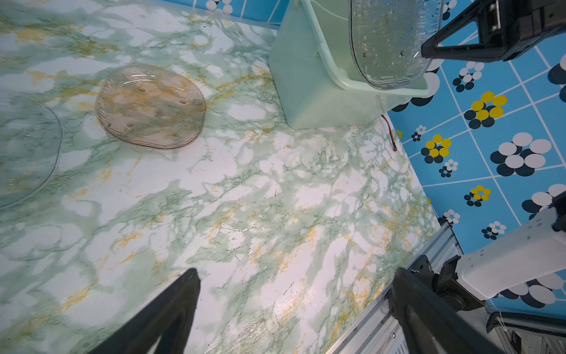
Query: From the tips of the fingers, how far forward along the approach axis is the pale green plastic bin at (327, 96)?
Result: Roughly 0.322 m
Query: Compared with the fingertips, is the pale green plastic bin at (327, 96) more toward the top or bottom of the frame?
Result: Top
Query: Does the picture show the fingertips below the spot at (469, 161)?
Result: Yes
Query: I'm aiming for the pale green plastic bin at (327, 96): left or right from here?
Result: Right
